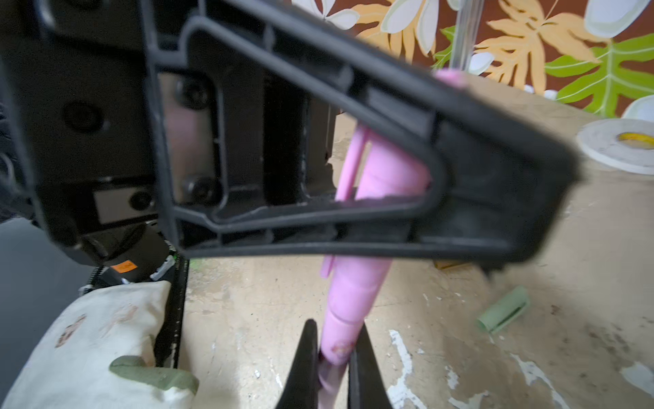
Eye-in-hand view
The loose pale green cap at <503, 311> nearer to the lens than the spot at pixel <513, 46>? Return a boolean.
True
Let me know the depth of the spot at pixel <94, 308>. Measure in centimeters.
That's 26.8 centimeters.
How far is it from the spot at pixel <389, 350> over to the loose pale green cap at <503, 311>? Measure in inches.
Roughly 4.3 inches in a straight line.
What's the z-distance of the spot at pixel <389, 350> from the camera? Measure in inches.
The camera is 8.6 inches from the spot at pixel <389, 350>.
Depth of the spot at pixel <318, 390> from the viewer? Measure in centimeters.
I'd say 7.9 centimeters.
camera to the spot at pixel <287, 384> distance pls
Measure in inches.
The depth is 2.5 inches.
